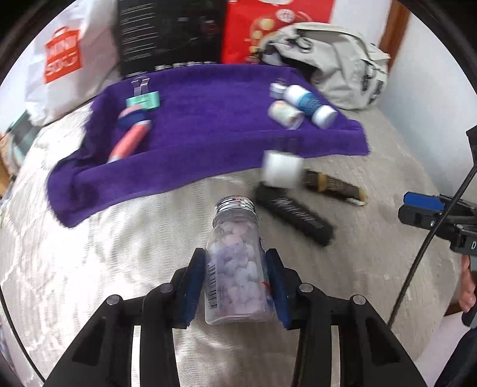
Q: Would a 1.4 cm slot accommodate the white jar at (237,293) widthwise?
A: no
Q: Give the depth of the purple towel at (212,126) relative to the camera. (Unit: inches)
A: roughly 7.8 in
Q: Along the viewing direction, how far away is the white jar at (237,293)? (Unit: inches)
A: roughly 3.3 in
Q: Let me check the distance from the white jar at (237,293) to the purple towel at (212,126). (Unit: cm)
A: roughly 17.9 cm
